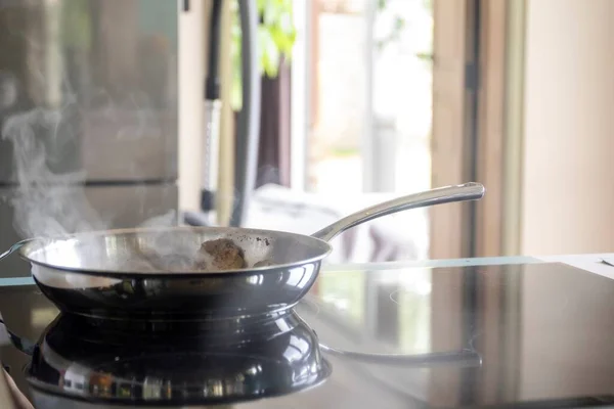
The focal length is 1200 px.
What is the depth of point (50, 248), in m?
1.090
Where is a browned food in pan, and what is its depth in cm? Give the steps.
Pixel: (220, 256)
Opposite edges: (196, 256), (243, 255)
Size in the image = √((243 − 196)² + (256 − 255)²) = 47 px
True size ≈ 4.4 cm
Depth = focal length × true size ÷ size in the image = 1200 × 4.4 ÷ 47 = 112.3 cm
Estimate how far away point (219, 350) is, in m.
0.955
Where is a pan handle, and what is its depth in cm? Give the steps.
Pixel: (403, 205)
Opposite edges: (311, 235), (483, 186)
Size in the image = √((483 − 311)² + (235 − 186)²) = 179 px
True size ≈ 17.6 cm
Depth = focal length × true size ÷ size in the image = 1200 × 17.6 ÷ 179 = 118.0 cm
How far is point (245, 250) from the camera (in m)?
1.167
